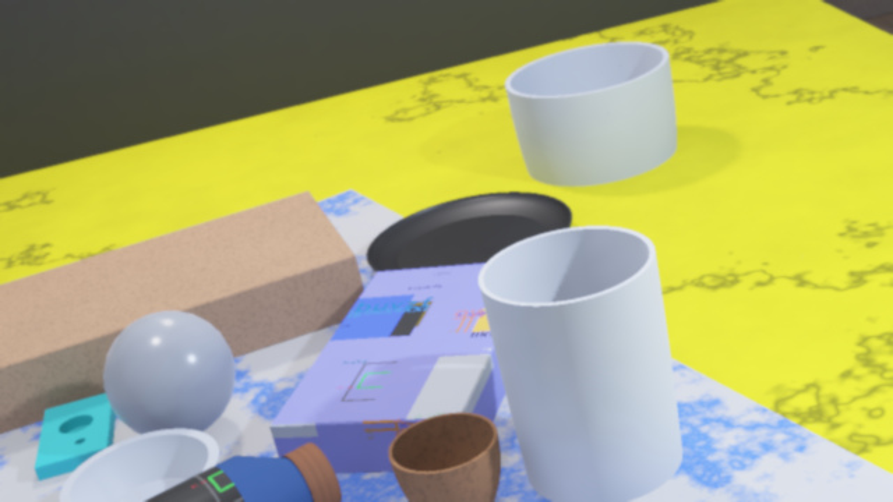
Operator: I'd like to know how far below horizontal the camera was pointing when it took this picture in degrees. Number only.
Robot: 23
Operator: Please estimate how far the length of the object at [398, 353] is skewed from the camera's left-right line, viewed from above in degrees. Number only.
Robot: 74
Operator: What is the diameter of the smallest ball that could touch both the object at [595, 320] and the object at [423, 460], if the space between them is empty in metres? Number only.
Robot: 0.008
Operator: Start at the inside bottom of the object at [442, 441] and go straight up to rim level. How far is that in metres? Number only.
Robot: 0.031
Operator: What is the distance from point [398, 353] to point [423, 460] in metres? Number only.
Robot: 0.088
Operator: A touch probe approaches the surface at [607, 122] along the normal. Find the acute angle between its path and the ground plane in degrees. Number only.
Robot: 1
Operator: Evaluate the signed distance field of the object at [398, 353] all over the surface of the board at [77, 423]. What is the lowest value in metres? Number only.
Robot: 0.106
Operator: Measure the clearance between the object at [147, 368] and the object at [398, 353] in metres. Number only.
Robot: 0.041
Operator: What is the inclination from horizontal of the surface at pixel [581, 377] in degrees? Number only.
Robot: 89
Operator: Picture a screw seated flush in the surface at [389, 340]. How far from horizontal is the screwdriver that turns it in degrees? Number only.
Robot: 90
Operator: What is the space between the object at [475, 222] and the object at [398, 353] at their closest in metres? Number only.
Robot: 0.019
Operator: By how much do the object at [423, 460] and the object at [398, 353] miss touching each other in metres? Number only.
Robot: 0.005
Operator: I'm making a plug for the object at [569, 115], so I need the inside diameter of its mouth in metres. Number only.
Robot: 0.107
